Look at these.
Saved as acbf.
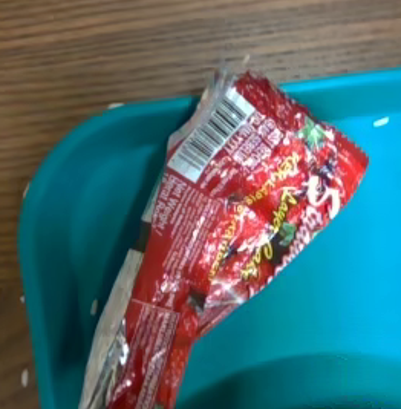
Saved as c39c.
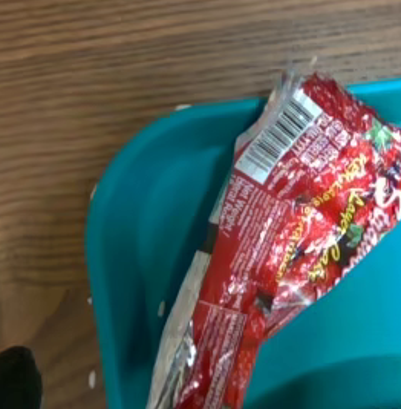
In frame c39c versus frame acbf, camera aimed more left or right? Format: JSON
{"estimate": "left"}
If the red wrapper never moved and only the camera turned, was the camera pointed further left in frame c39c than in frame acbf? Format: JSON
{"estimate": "yes"}
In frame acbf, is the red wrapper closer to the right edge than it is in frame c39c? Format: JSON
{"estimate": "no"}
